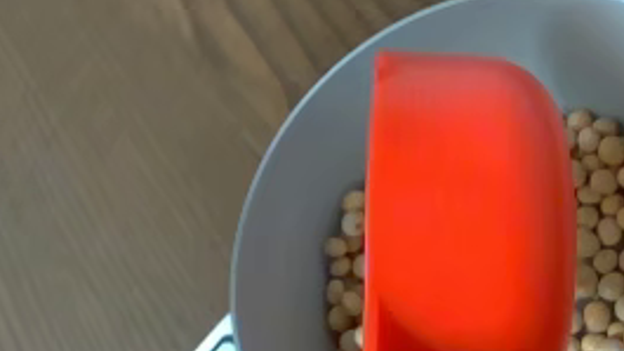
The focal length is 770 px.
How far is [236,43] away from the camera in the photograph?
319 mm

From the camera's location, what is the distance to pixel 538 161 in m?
0.107

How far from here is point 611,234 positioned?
0.175m

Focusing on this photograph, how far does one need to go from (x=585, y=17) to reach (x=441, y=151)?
0.076m

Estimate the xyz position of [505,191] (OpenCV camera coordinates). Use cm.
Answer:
(2.7, 0.2, 10.3)

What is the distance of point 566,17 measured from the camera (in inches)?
6.49

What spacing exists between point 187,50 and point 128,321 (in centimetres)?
11.6

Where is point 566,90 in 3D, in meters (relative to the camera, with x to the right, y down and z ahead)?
(0.062, -0.020, 0.183)

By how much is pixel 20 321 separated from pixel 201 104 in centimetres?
11.7

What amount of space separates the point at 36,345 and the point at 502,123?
0.256 metres

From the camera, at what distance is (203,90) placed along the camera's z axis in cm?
31.8

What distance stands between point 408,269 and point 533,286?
0.017m

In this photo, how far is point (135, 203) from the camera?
31.3cm

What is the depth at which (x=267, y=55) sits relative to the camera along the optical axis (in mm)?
309

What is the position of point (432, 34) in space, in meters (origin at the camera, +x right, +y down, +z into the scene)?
(0.028, -0.032, 0.177)

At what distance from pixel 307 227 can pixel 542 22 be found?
7.2 centimetres

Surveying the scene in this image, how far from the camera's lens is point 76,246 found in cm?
32.0

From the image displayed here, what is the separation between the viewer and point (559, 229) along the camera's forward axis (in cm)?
10.5

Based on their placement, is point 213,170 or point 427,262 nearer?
point 427,262
